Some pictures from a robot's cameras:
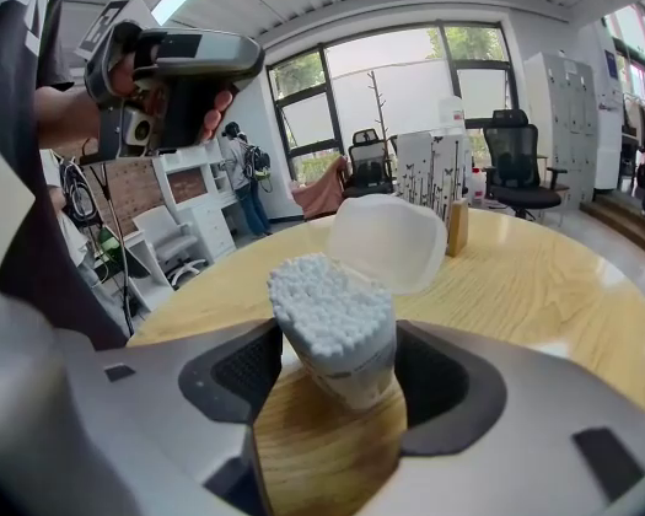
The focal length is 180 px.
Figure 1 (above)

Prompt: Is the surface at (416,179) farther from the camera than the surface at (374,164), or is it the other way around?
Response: The surface at (374,164)

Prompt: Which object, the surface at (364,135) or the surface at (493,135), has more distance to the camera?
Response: The surface at (364,135)

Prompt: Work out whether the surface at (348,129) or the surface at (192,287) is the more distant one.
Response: The surface at (348,129)

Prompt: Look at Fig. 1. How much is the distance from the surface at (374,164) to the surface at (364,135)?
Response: ~0.400 m

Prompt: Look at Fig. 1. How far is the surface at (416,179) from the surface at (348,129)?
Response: ~2.696 m

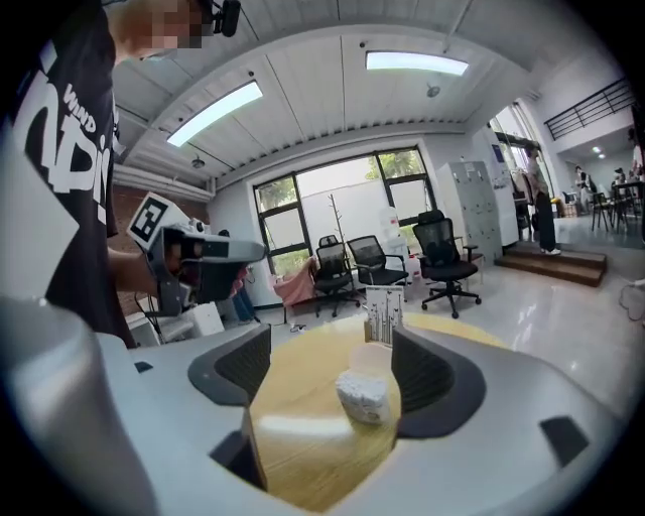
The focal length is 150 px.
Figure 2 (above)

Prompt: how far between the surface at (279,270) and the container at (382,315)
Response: ~3.054 m

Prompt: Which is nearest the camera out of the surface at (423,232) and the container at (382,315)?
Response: The container at (382,315)

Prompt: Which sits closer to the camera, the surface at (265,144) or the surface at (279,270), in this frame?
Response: The surface at (265,144)

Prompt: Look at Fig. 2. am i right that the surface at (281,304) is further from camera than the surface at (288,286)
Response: Yes

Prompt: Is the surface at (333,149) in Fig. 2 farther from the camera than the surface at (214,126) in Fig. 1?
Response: Yes

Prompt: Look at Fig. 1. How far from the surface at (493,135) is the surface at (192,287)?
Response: ~2.145 m

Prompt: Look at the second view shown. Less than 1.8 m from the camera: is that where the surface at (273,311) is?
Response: No

